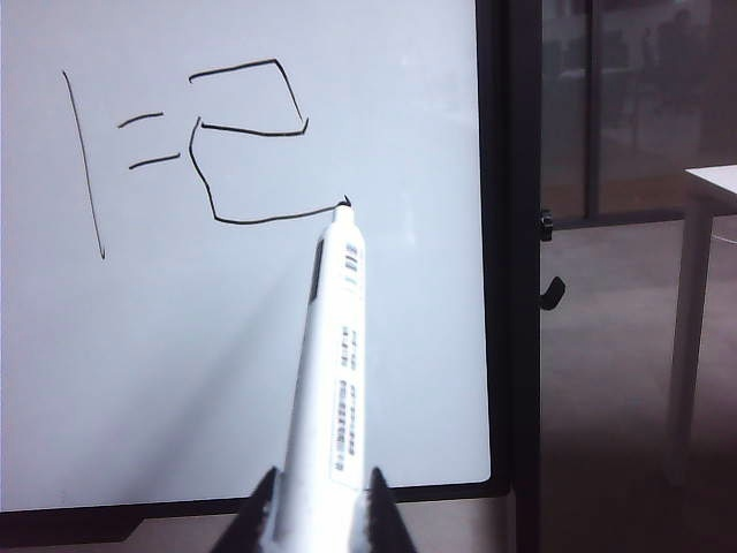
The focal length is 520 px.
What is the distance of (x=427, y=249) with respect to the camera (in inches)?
15.11

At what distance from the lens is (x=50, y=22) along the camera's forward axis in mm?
331

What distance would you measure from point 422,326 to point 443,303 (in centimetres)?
2.5

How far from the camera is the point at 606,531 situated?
1218 millimetres

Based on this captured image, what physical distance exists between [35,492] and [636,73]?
3032 mm

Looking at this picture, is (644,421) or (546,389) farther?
(546,389)

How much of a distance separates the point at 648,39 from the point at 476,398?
286.6cm

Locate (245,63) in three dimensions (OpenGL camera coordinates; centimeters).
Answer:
(-8.3, 13.6, -34.0)

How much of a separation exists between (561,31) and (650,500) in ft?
7.378

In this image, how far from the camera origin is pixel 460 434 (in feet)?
1.448

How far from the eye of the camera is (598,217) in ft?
9.766

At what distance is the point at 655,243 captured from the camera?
288.1 cm

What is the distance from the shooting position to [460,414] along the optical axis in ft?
1.425

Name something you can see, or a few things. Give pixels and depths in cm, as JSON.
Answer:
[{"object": "white labelled marker pen", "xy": [334, 369], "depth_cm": 11.3}]

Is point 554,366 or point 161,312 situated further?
point 554,366

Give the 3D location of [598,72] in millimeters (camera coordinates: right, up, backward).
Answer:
(1147, 1043, -2706)

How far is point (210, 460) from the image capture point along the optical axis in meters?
0.451

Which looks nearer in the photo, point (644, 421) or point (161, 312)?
point (161, 312)
